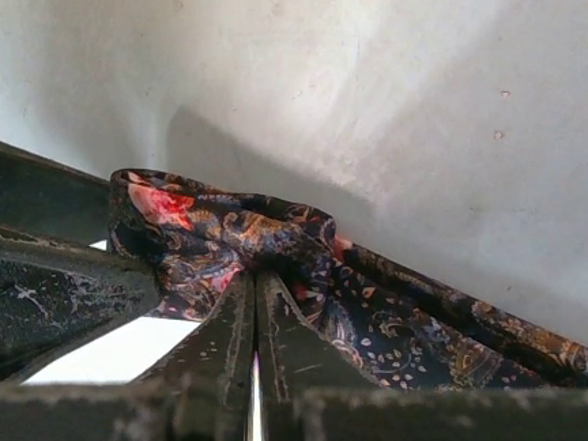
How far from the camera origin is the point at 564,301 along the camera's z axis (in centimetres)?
12.3

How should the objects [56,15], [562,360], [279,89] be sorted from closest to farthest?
1. [562,360]
2. [279,89]
3. [56,15]

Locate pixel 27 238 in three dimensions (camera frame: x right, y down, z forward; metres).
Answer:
(-0.057, 0.004, 0.123)

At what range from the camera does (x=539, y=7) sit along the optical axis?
0.11 metres

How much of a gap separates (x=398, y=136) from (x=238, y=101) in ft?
0.14

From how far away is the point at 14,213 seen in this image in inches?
6.23

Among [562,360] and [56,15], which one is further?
[56,15]

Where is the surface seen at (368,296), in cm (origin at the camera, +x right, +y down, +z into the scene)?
(1.7, 1.7, 13.5)

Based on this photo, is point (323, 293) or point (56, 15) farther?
point (56, 15)

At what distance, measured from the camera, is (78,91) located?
0.576 feet

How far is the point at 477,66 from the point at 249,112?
0.184ft

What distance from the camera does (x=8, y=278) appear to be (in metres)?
0.12

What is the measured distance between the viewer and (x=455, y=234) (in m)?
0.13

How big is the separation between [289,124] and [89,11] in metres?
0.07

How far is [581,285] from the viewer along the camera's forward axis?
0.12m

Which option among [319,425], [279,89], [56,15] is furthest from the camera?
[56,15]

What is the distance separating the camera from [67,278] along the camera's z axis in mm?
129

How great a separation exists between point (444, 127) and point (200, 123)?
0.07m

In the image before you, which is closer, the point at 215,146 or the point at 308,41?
the point at 308,41

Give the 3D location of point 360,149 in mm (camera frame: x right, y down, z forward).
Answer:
(15, -17, 136)

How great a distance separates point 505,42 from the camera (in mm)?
116

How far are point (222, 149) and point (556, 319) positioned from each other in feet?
0.29
